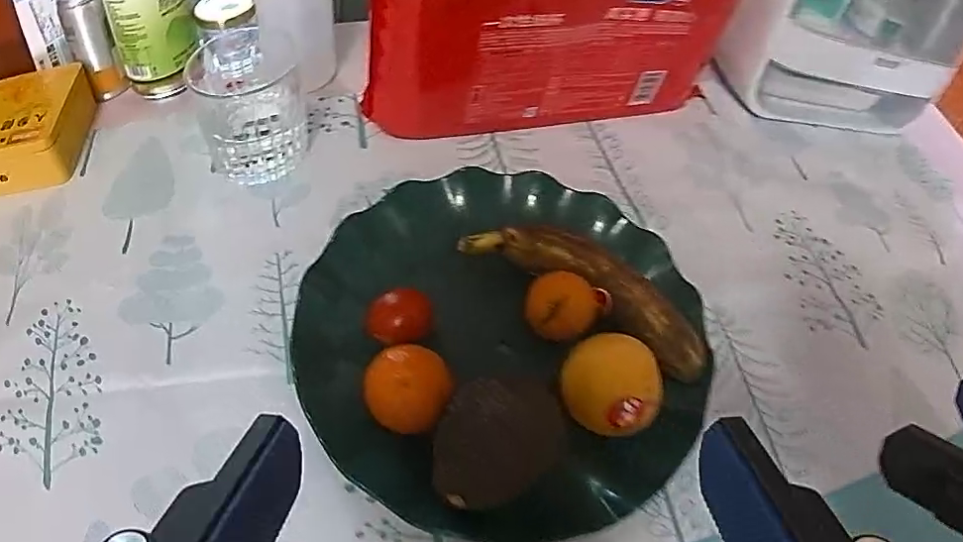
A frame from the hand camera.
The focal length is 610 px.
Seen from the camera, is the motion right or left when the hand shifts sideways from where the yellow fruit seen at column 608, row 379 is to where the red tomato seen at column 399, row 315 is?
left
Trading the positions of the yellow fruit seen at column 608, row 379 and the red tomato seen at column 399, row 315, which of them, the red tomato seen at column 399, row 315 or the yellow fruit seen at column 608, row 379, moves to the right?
the red tomato
